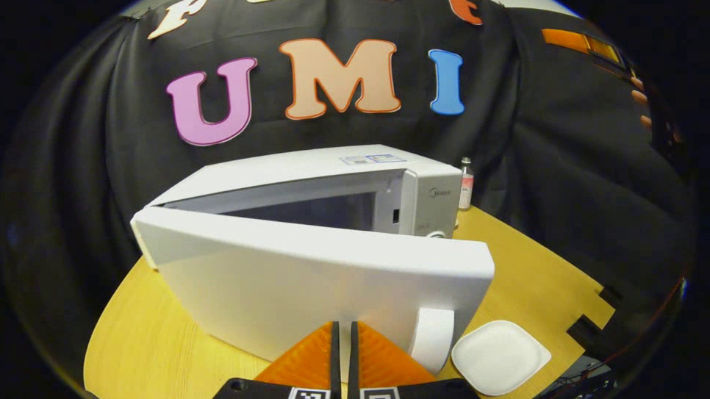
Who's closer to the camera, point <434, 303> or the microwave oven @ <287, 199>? Point <434, 303>, I think.
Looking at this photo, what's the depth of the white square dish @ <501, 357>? I'd say 20.9 cm.
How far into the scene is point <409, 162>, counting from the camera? Looks like 32.1 cm.
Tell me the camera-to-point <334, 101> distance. 63.4 cm.
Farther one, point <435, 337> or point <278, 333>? My answer is point <278, 333>.
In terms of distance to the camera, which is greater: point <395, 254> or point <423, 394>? Point <395, 254>, by depth.
